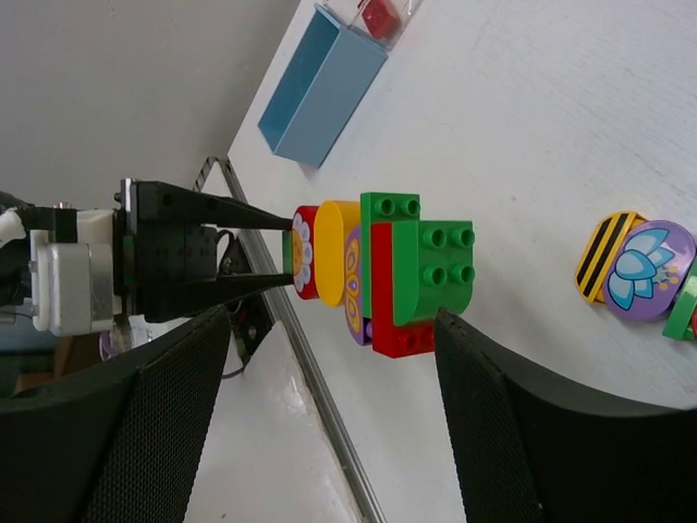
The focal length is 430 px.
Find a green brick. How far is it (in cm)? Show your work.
Position in the image: (431, 251)
Edge pixels: (393, 273), (473, 272)
Size in pixels = √((473 - 393)² + (273 - 272)²) = 80 px
Real size ≈ 3.6 cm
Distance = focal length × real size / size in pixels = 430 × 3.6 / 80 = 19.4 cm
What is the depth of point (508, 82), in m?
0.38
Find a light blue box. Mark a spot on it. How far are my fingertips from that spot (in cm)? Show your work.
Where the fingertips would meet: at (330, 315), depth ≈ 14.9 cm
Light blue box: at (334, 64), depth ≈ 47.7 cm
Ahead = object depth - fingertip depth = 47.7 - 14.9 = 32.8 cm
Right of the fingertips ≈ -0.9 cm
Down from the fingertips ≈ -24.5 cm
Distance = √(ahead² + right² + down²) = √(32.8² + (-0.9)² + (-24.5)²) = 40.9 cm
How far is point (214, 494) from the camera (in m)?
0.70
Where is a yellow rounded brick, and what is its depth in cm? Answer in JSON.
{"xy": [338, 218], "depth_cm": 24.0}
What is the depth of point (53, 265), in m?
0.18
